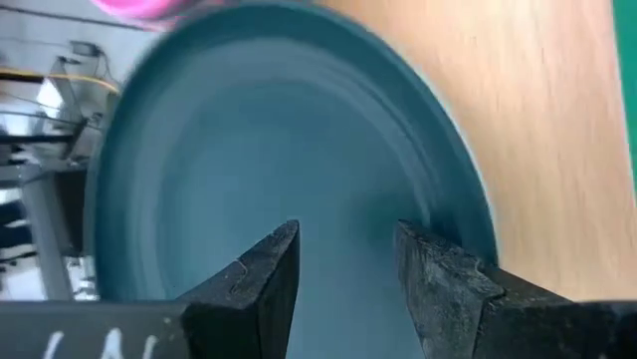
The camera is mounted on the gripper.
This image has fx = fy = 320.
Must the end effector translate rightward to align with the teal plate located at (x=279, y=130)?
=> No.
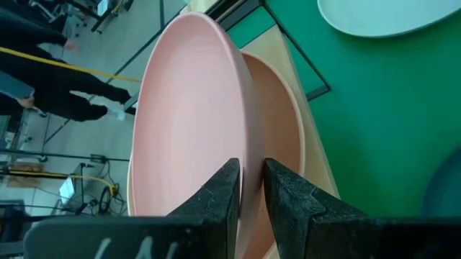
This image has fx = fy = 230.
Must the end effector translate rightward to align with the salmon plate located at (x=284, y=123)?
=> Yes.
